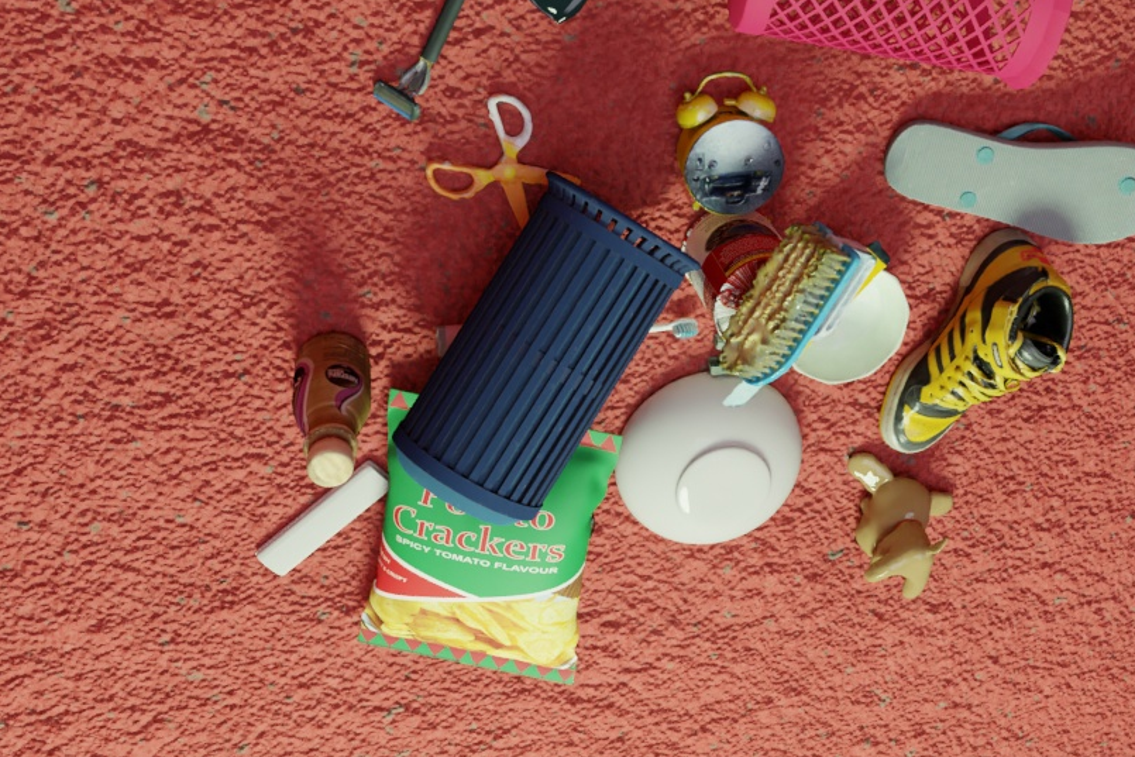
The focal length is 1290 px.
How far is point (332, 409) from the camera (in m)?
0.96
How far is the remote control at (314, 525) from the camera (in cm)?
111.6
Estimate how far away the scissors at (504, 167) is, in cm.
102.8
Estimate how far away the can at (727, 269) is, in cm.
106.9
